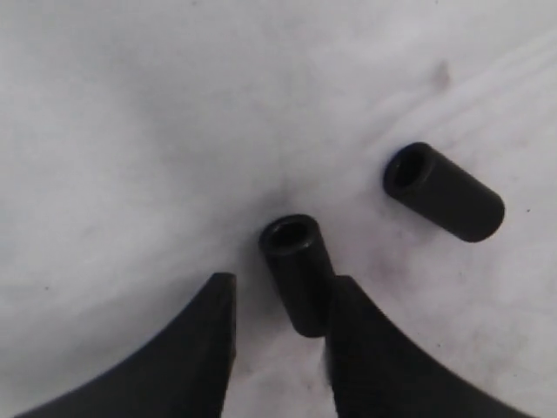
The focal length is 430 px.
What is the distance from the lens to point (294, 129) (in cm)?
11.6

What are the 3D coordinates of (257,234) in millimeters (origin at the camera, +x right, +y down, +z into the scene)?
(-6, 13, 125)

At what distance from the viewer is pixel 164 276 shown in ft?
0.405

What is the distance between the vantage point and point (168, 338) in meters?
0.081

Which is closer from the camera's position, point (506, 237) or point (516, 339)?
point (506, 237)

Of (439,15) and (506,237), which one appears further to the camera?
(506,237)

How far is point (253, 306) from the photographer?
0.135 m

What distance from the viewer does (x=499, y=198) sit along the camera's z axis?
5.08 inches

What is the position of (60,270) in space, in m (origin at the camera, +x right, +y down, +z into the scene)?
(-0.058, 0.021, 0.116)

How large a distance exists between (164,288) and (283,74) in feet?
0.227

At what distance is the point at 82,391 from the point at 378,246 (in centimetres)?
9.6

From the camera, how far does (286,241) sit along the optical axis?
12.0 cm

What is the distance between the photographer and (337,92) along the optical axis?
0.377 ft

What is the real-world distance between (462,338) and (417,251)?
0.047 m

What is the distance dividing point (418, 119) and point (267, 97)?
0.045m

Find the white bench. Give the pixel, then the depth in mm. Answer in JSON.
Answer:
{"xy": [131, 130], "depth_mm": 106}

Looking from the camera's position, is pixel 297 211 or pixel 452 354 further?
pixel 452 354

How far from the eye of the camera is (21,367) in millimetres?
124
